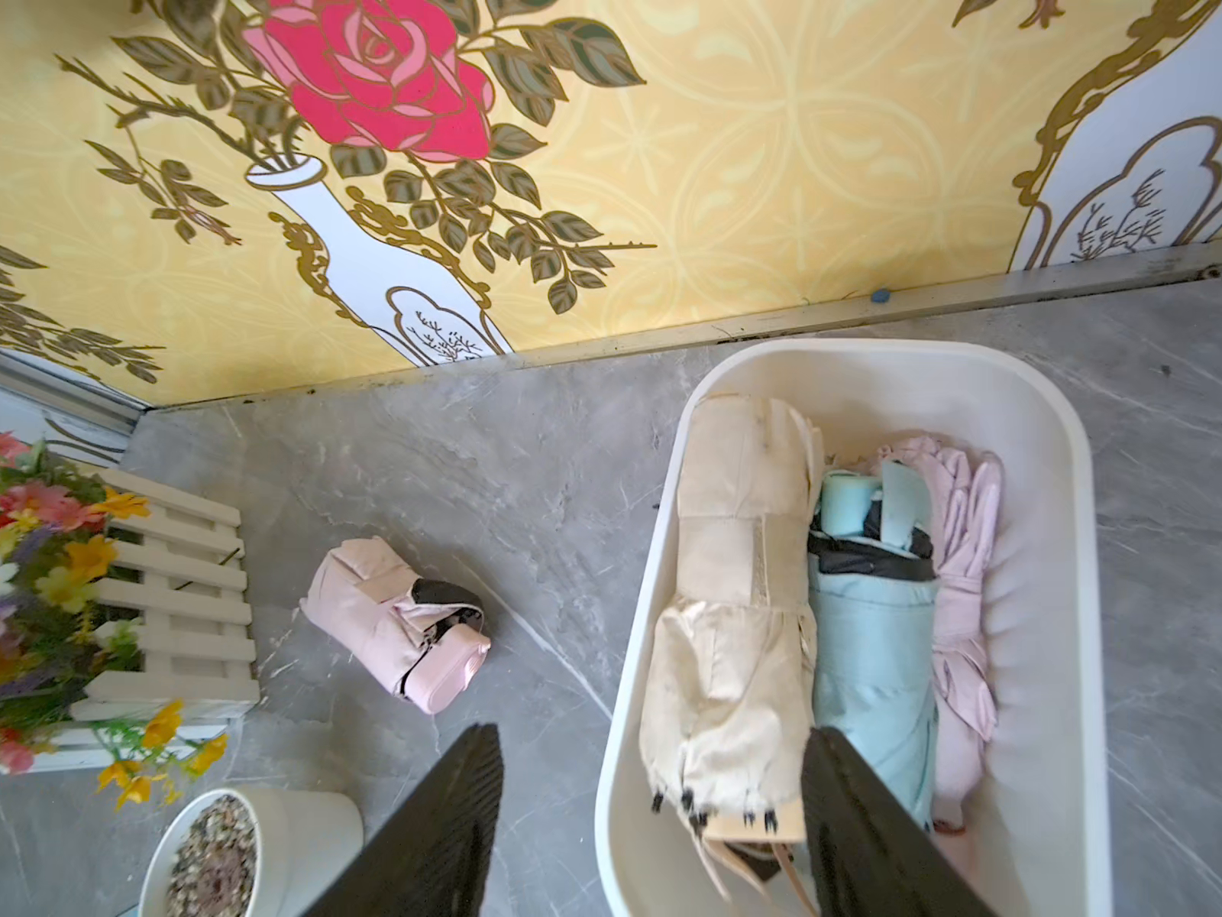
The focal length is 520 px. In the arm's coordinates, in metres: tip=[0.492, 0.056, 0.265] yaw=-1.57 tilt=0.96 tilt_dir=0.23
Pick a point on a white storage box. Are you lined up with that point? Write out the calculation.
White storage box: at (877, 390)
Spot straight below the gripper: (727, 748)
Offset right in the picture ≈ 0.076 m
Offset up in the picture ≈ 0.144 m
Picture right, in the arm's axes = (cos(yaw), sin(yaw)) = (cos(-1.57), sin(-1.57)) = (0.001, -1.000)
Picture up, in the arm's axes = (-sin(yaw), cos(yaw)) = (1.000, 0.001)
Move = offset right * picture right + offset up * picture up = 0.076 * (0.001, -1.000) + 0.144 * (1.000, 0.001) = (0.144, -0.076) m
Target = tip + move = (0.492, 0.056) + (0.144, -0.076) = (0.636, -0.020) m
Distance to move = sqrt(0.144^2 + (-0.076)^2) = 0.163 m
Lined up (within 0.02 m)? 0.163 >= 0.02, so no
